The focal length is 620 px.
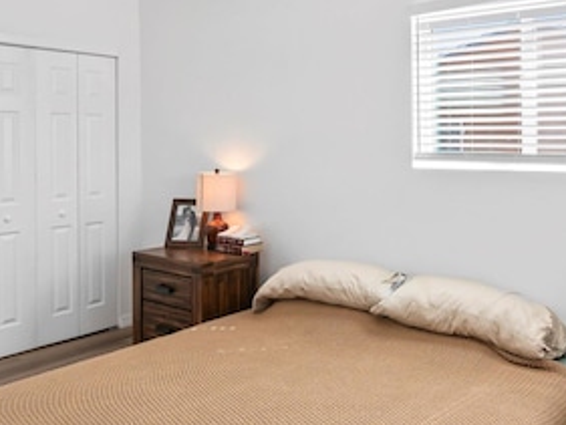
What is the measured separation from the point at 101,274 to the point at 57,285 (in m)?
0.32

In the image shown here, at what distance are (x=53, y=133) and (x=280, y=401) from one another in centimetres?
284

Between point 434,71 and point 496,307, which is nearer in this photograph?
point 496,307

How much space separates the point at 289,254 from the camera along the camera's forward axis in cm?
392

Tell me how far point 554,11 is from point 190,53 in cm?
255

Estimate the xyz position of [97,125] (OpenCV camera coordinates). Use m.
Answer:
(-1.29, -0.63, 4.60)

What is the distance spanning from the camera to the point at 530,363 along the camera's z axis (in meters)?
2.49

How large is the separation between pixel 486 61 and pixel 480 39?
0.12m

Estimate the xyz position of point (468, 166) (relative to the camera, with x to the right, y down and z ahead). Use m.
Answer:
(0.95, -0.24, 3.09)

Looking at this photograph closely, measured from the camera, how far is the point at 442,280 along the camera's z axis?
9.80ft

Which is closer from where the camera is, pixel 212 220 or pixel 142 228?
pixel 212 220

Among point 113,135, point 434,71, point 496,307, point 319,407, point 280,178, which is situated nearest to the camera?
point 319,407

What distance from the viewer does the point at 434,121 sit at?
10.5ft

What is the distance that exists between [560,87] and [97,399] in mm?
2304

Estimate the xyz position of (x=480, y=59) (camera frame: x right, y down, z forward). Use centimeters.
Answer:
(100, -77, 299)

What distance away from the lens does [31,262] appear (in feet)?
14.4

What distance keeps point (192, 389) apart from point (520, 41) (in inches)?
82.9

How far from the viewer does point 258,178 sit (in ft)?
13.2

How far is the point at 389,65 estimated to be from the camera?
3302 millimetres

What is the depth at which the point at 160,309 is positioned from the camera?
392cm

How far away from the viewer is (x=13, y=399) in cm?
242

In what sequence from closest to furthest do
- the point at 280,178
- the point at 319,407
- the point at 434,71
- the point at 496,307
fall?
the point at 319,407 < the point at 496,307 < the point at 434,71 < the point at 280,178
